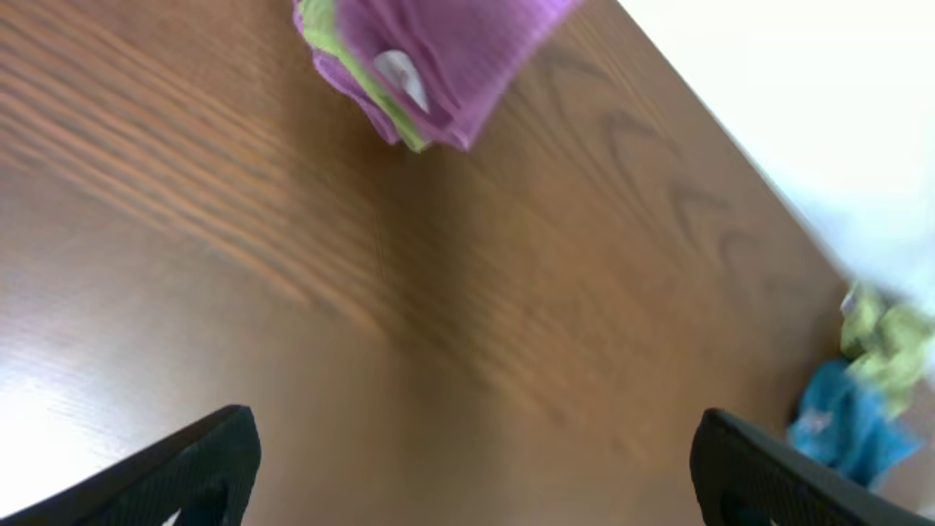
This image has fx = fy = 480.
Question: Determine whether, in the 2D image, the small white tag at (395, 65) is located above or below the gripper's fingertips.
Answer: above

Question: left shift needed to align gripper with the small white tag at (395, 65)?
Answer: yes

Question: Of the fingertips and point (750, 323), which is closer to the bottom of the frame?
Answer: the fingertips

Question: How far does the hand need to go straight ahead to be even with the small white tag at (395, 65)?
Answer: about 7.6 inches

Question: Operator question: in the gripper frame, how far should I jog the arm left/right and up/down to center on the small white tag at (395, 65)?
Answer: left: 1.5 inches, up: 2.2 inches

